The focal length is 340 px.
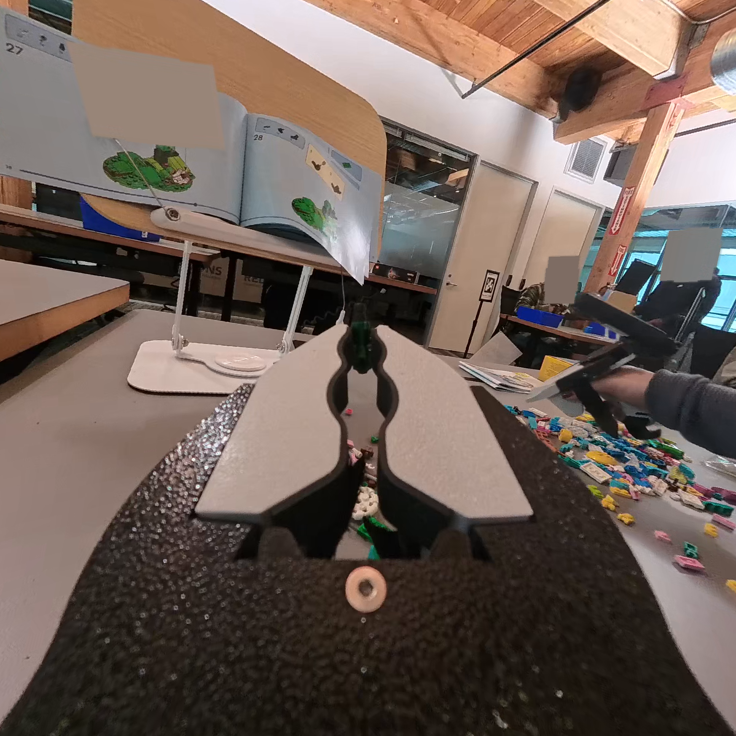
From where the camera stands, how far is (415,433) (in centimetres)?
8.1

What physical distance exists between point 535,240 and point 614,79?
1.735m

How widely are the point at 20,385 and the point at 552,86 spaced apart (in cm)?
541.5

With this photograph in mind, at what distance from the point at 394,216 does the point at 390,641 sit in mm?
4361

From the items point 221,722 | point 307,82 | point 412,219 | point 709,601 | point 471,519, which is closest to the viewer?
point 221,722

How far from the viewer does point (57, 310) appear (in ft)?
1.155

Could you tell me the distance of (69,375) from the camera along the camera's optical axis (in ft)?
1.037

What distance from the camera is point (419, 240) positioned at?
13.689 feet

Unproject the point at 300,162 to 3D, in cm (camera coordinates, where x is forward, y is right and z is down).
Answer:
(35.9, -7.3, -22.5)

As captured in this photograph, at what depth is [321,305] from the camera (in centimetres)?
183.1

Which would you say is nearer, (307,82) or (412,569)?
(412,569)

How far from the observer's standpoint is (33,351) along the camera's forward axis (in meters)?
0.350

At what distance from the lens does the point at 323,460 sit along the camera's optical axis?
0.243ft

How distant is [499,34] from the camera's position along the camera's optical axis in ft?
11.117

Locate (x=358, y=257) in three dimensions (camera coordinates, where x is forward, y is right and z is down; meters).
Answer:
(0.431, -0.012, -0.143)

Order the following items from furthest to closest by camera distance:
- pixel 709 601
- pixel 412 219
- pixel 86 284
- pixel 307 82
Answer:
pixel 412 219, pixel 86 284, pixel 307 82, pixel 709 601

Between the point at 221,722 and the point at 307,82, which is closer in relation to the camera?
the point at 221,722

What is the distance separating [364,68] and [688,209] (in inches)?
178.11

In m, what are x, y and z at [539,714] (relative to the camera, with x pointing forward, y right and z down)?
(0.041, 0.020, 0.040)

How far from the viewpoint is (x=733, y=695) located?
0.179 m

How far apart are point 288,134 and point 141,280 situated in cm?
243.9

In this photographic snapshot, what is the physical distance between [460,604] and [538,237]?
17.849 ft

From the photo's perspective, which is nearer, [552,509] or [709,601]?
[552,509]
